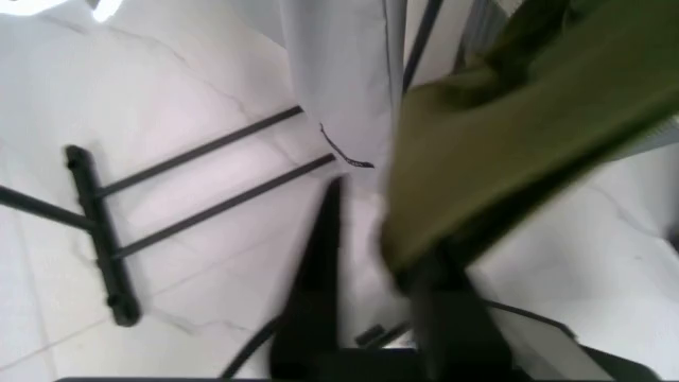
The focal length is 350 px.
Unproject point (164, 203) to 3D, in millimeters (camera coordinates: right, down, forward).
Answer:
(-361, 25, 718)

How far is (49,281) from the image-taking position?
2.156 ft

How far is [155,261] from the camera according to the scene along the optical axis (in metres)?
0.678

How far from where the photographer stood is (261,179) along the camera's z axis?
0.746 meters

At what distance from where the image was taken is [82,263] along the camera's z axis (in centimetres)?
67.1

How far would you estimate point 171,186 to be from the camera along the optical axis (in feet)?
2.399

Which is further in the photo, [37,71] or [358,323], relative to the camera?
[37,71]

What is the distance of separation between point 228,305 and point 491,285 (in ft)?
1.736

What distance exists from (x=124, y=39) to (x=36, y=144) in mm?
321

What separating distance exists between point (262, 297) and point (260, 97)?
1.490ft

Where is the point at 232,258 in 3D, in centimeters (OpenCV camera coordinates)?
(-20.8, 13.5, 68.8)

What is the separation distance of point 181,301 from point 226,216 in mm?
184

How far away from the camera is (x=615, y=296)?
27.25 inches

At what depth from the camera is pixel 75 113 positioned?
2.539 ft

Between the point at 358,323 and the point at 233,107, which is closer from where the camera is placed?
the point at 358,323

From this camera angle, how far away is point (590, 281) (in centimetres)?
70.4

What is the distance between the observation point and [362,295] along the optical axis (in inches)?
26.87

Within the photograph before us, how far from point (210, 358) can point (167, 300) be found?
138 millimetres

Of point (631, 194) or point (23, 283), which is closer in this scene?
point (23, 283)

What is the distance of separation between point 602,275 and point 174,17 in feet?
3.822

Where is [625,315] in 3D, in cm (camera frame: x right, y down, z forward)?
(58.4, 25.2, 67.9)
